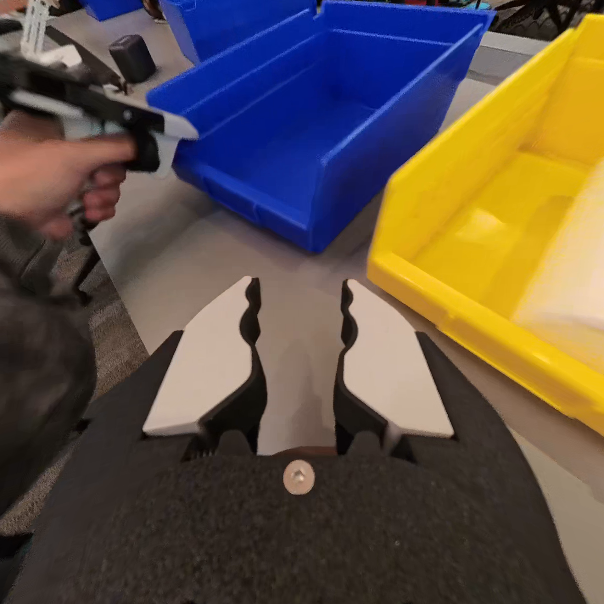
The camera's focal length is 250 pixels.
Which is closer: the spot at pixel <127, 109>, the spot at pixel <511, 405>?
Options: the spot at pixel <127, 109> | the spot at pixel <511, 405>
the spot at pixel <511, 405>
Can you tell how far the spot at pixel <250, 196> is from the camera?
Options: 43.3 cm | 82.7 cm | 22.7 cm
22.7 cm
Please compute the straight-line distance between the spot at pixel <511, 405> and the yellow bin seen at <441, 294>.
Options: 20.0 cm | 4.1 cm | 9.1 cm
9.1 cm
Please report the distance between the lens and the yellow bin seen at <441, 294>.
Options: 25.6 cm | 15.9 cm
15.9 cm
